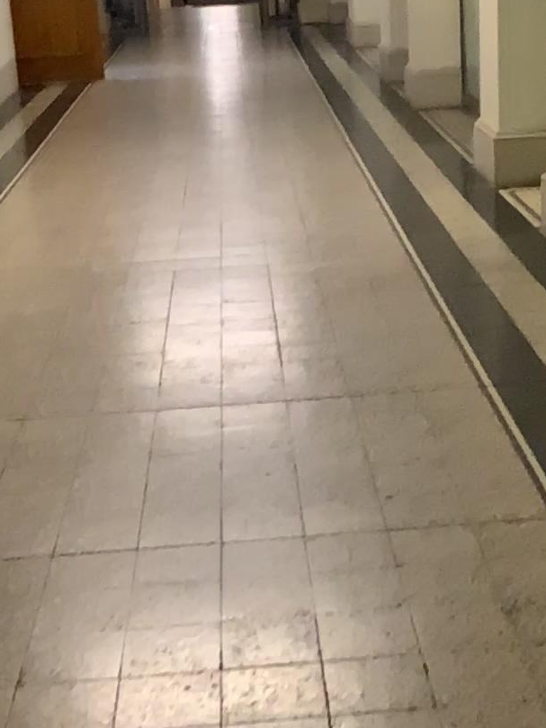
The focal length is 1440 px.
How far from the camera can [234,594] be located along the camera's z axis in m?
3.20

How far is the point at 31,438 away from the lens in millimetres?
4220

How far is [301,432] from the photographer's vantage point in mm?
4144

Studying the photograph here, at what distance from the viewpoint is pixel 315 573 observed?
10.7 ft

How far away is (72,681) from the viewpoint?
2.87m

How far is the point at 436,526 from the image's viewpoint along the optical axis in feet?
11.4
